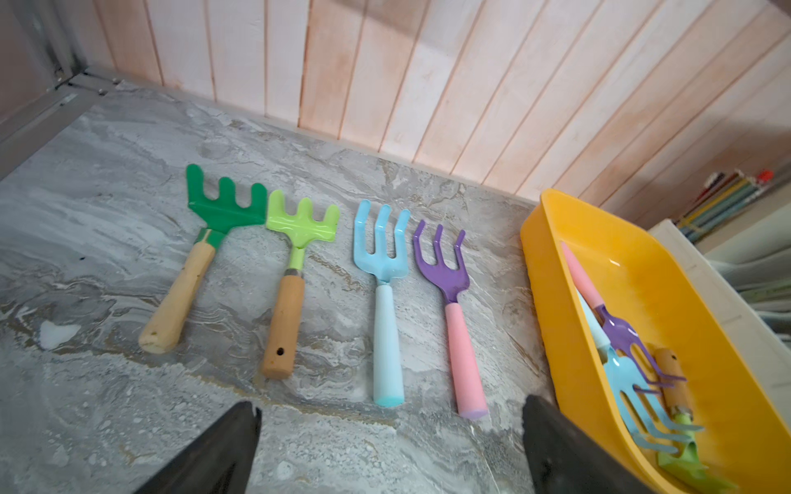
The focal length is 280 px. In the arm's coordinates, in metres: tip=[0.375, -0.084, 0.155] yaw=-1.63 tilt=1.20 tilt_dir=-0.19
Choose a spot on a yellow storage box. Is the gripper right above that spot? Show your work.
Yellow storage box: at (553, 308)
Where the gripper would land: (324, 459)
Error right in the image ~ 0.231 m
Error up in the image ~ 0.135 m
Image right, in the arm's axes = (cos(yaw), sin(yaw)) = (cos(-1.63), sin(-1.63)) = (-0.059, -0.998)
Image up, in the arm's axes = (-sin(yaw), cos(yaw)) = (0.998, -0.059)
Move = error right * image right + error up * image up = 0.231 * (-0.059, -0.998) + 0.135 * (0.998, -0.059) = (0.121, -0.239) m
Target = tip + move = (0.375, -0.084) + (0.121, -0.239) = (0.496, -0.323) m
Distance to move = sqrt(0.121**2 + (-0.239)**2) = 0.268 m
Lined up (within 0.02 m)? 0.268 >= 0.02, so no
